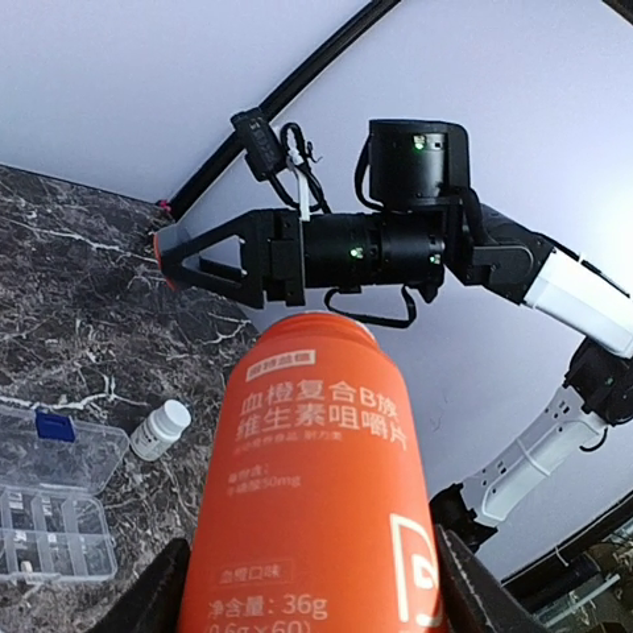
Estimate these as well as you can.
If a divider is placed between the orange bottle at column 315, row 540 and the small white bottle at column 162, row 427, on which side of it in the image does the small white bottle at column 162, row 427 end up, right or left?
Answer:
left
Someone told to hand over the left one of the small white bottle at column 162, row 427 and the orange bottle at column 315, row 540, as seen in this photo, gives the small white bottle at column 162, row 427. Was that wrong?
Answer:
no
